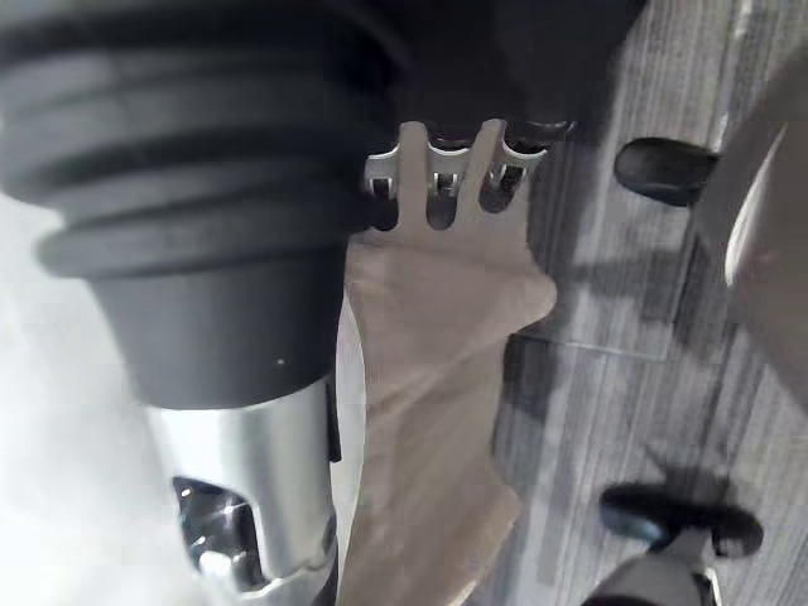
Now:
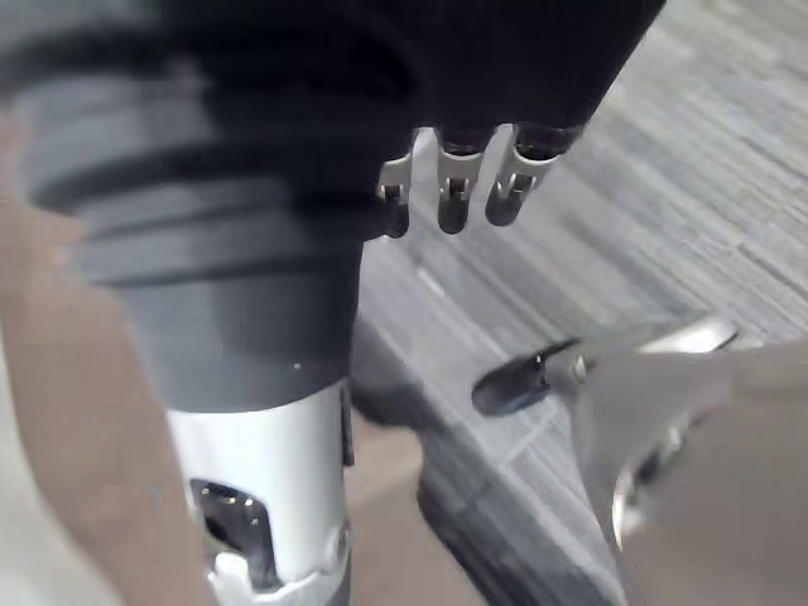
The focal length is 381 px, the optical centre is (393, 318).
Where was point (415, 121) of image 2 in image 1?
on the gripper
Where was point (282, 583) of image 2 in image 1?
on the gripper
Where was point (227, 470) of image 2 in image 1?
on the gripper
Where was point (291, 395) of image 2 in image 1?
on the gripper
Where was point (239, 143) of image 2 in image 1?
on the gripper
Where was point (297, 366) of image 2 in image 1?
on the gripper
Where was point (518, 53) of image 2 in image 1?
on the gripper
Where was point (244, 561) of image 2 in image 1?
on the gripper
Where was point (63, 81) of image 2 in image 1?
on the gripper
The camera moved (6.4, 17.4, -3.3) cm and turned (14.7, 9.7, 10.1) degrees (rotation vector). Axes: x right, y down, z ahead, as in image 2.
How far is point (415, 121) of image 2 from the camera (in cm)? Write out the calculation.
In image 1: it moves with the camera, so can't triangulate
Depth by eye ~ 6.8 cm
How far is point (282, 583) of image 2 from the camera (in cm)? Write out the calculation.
In image 1: it moves with the camera, so can't triangulate
Depth by eye ~ 8.1 cm
